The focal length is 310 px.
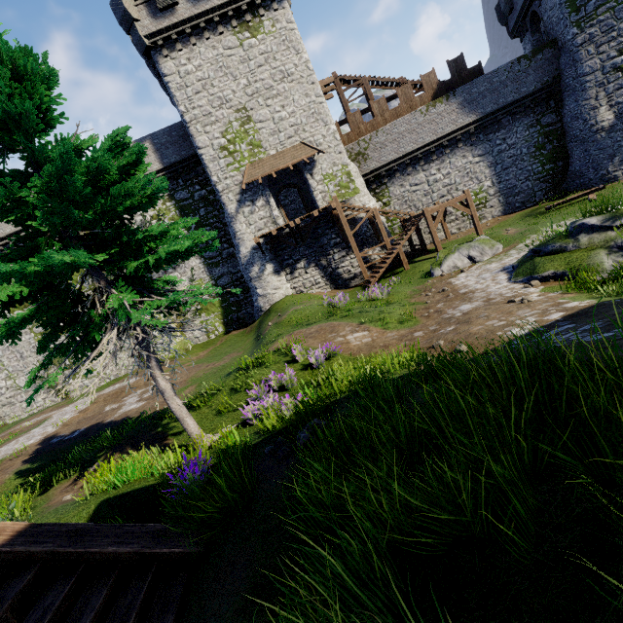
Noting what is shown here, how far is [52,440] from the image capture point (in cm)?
1576

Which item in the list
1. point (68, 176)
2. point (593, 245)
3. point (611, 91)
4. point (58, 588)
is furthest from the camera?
point (611, 91)

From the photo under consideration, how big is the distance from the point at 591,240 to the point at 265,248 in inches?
725

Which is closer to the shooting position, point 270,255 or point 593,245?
point 593,245

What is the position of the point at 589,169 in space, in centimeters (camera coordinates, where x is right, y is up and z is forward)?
(1917, 977, 2148)

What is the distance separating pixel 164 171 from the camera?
24.2 m

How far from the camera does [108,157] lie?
5738mm

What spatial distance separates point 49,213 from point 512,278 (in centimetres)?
1367

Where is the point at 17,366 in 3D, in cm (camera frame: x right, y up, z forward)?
(-2419, -452, 2559)

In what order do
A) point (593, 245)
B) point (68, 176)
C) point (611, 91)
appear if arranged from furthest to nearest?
1. point (611, 91)
2. point (593, 245)
3. point (68, 176)

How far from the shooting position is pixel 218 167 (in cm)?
2216

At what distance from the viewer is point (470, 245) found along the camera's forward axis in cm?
1673

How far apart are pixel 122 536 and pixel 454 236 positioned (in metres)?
26.6

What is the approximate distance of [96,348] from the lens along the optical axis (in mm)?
6906

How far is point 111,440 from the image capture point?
10.0m

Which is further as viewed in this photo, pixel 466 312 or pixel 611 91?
pixel 611 91

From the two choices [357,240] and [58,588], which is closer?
[58,588]

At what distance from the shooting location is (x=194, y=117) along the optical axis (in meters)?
21.5

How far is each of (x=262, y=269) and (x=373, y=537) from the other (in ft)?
71.8

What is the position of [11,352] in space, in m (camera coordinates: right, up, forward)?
(-24.48, -3.37, 25.39)

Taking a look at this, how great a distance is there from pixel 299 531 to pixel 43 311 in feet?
20.7

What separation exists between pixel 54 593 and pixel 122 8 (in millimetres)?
28795

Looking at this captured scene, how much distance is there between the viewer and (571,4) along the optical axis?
19.4 metres
